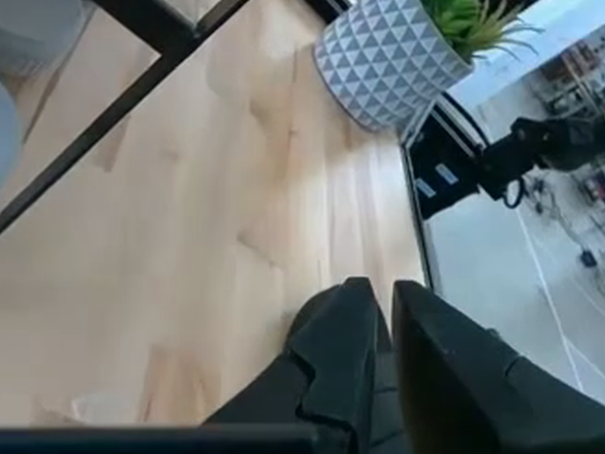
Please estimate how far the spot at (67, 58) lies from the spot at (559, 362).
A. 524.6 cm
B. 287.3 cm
B

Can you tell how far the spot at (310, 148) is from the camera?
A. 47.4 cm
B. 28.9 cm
A

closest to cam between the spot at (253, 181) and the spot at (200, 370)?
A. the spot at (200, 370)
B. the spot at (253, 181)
A

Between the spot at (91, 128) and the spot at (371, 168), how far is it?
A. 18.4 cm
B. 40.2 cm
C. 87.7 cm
B

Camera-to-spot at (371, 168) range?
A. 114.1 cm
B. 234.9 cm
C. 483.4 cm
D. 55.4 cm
D

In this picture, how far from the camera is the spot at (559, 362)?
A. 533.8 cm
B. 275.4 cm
B

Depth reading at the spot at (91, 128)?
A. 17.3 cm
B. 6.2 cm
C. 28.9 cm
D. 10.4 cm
A

